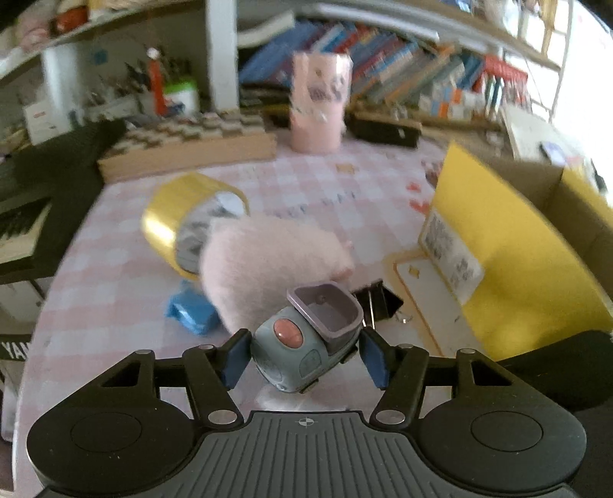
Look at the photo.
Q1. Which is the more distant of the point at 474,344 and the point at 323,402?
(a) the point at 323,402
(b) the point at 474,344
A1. b

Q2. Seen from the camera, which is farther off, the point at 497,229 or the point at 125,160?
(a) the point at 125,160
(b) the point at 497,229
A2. a

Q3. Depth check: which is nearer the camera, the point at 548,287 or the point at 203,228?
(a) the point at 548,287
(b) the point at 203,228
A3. a

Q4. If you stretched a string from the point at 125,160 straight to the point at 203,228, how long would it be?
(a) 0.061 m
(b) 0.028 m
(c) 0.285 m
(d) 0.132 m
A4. c

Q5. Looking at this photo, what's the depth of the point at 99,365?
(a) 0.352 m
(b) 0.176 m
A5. b

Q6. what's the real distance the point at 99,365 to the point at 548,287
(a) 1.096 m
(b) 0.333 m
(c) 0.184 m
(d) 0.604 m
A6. b

